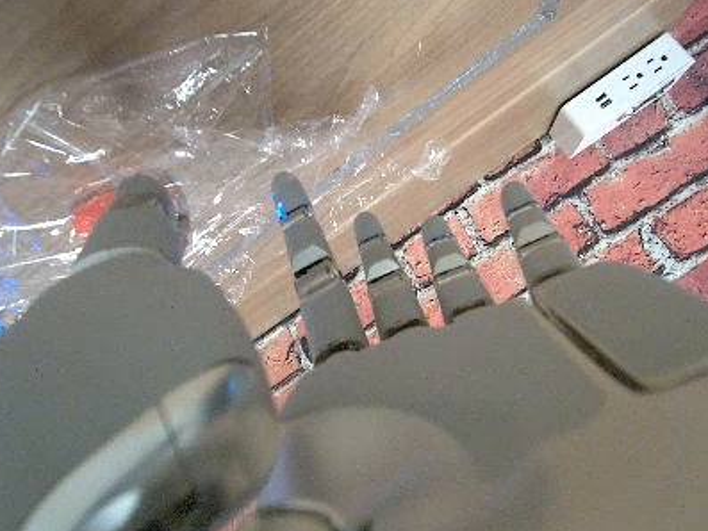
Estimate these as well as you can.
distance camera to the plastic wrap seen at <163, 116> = 15.6cm
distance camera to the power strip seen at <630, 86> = 44.1cm
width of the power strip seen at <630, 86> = 5.2cm
